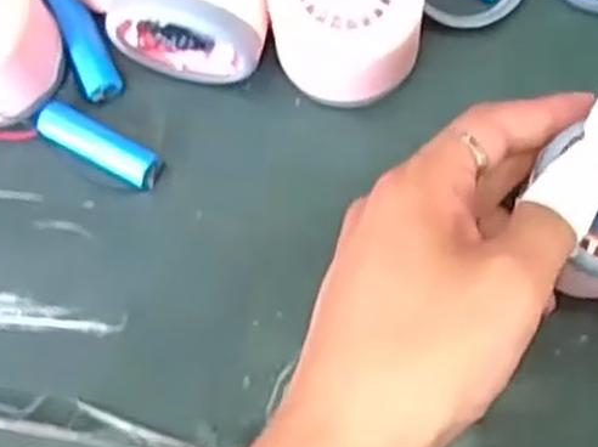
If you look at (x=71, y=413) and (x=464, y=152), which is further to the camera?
(x=71, y=413)

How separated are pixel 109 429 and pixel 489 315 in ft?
0.527

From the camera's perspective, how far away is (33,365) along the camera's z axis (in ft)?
1.182

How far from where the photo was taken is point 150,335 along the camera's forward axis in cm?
36.2

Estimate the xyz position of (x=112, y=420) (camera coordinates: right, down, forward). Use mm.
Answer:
(-67, 72, 355)

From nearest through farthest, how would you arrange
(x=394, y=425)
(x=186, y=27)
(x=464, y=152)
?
(x=394, y=425)
(x=464, y=152)
(x=186, y=27)

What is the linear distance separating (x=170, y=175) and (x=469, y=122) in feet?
0.430

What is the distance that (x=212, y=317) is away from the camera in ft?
1.197

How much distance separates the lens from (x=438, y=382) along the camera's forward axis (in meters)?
0.264

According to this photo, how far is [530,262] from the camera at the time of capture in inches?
10.74

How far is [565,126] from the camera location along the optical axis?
1.048ft

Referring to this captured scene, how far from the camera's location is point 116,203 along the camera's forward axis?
0.376 m

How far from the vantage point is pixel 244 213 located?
1.236ft

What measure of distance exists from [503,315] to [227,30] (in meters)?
0.159

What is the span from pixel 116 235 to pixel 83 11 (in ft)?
0.306

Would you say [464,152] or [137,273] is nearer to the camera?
[464,152]

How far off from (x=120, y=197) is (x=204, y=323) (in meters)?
0.061

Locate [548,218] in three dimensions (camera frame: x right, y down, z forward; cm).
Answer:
(8.1, -0.2, 29.0)

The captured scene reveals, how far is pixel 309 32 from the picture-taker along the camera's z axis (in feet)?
1.118

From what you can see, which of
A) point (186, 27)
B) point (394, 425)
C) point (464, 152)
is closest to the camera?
point (394, 425)

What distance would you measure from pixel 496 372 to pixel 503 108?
9.6 cm

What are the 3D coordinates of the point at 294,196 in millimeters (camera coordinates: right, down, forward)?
(-1, -12, 379)

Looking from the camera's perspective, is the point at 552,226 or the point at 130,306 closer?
the point at 552,226
